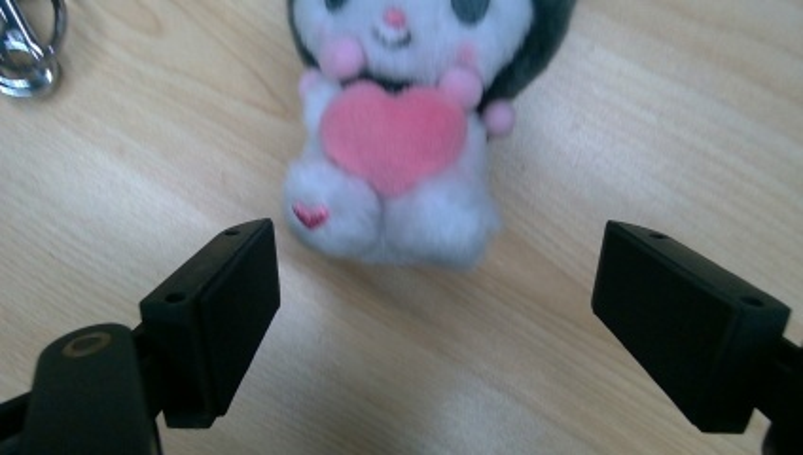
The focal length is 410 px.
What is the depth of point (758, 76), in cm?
14.0
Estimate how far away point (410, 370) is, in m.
0.141
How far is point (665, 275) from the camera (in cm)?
7.6
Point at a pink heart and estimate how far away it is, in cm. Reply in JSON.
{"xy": [392, 133], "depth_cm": 8.5}
